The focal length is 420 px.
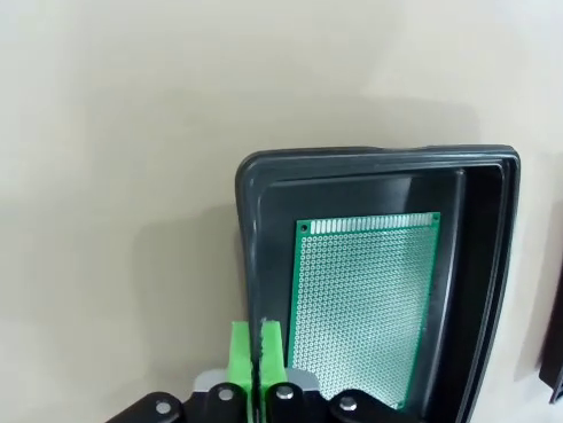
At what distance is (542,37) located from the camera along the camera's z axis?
219 millimetres

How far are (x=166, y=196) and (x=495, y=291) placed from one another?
15.2 centimetres

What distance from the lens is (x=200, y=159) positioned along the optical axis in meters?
0.161

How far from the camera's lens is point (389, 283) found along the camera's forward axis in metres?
0.176

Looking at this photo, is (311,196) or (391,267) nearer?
(311,196)

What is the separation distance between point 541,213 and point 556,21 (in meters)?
0.138

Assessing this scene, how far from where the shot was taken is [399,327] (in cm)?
18.5

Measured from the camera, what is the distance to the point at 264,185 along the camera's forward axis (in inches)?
4.72

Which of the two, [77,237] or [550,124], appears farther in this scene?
[550,124]

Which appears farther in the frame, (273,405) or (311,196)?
(311,196)

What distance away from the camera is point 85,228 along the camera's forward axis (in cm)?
15.0

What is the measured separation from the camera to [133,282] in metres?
0.162

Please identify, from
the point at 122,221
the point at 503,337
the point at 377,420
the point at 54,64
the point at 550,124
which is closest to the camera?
the point at 377,420

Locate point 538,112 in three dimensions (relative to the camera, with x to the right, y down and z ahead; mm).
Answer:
(169, -65, 229)

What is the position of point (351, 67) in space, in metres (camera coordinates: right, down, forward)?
(0.032, -0.064, 0.176)

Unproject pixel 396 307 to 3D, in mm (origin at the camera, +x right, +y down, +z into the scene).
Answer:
(53, 44, 181)

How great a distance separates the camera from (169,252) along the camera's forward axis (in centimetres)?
16.4

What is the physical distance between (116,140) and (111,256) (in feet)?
0.153

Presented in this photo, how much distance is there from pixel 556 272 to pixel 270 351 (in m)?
0.268

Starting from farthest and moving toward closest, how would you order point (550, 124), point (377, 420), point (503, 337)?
point (503, 337)
point (550, 124)
point (377, 420)

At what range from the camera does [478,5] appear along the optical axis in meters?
0.194

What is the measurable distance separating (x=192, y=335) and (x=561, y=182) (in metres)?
0.267
